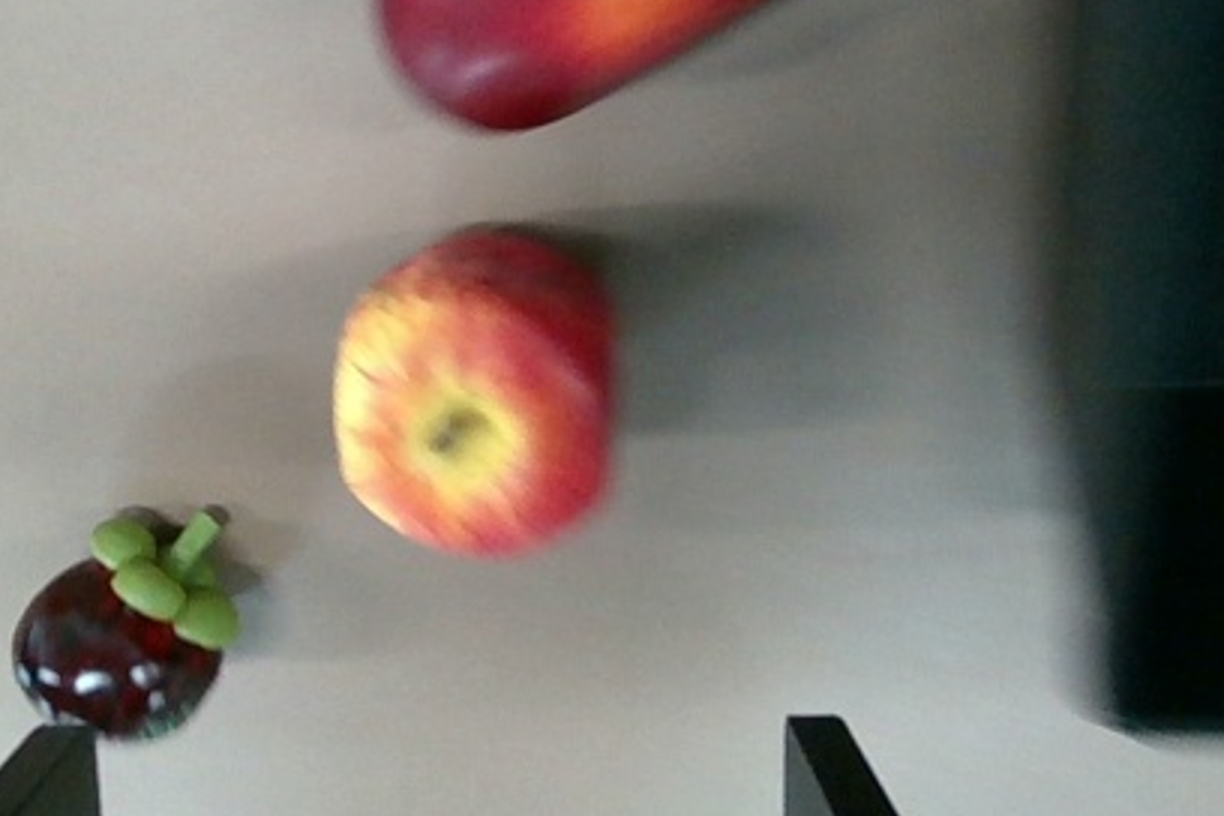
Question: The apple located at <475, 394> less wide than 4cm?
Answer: no

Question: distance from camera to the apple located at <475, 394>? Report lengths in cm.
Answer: 25.3

